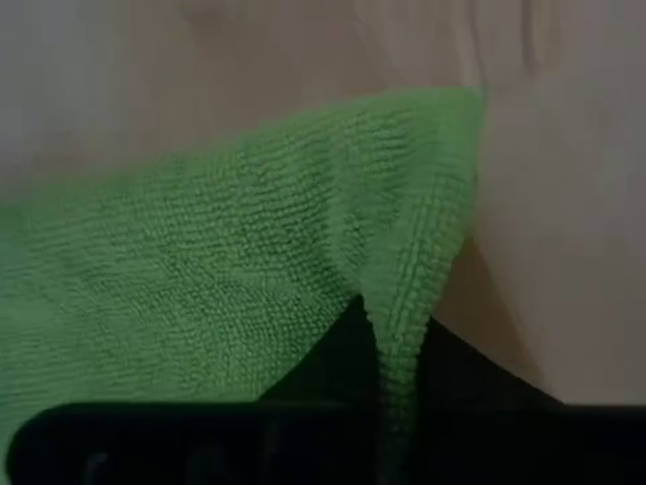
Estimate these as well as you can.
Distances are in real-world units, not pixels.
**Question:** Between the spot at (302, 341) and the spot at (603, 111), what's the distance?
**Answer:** About 10.0 centimetres.

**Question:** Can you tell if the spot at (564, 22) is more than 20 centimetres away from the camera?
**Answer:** Nope.

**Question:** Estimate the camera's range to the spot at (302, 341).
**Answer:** About 12.2 centimetres.

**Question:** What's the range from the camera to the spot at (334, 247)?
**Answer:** About 11.7 centimetres.

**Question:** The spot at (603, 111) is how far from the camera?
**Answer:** About 10.7 centimetres.

